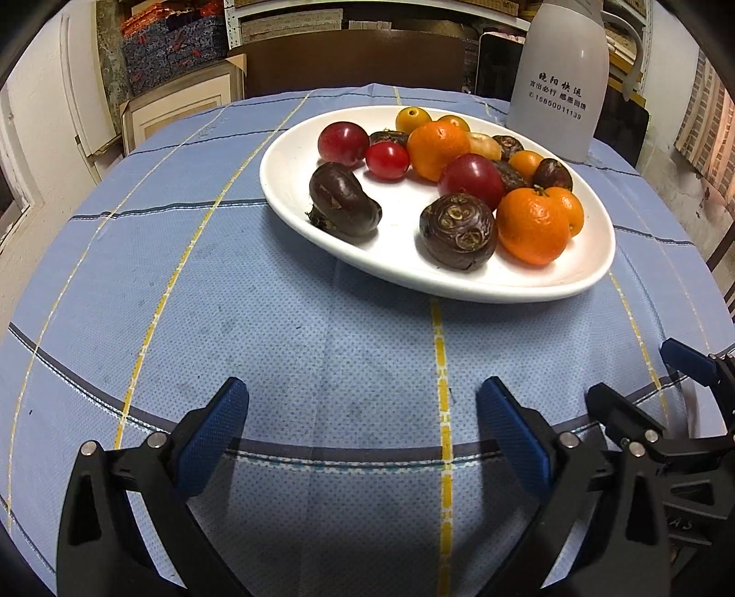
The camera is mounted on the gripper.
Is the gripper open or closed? It is open.
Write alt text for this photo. A robot gripper reaches over a table with a blue cloth toward a white oval plate of small round fruits and dark brown items.
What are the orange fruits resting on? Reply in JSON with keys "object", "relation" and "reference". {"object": "orange fruits", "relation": "on", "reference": "white plate"}
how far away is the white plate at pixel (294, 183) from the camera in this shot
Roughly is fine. The camera is 17 centimeters from the white plate at pixel (294, 183).
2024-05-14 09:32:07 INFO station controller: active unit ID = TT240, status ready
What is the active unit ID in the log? The active unit ID is TT240.
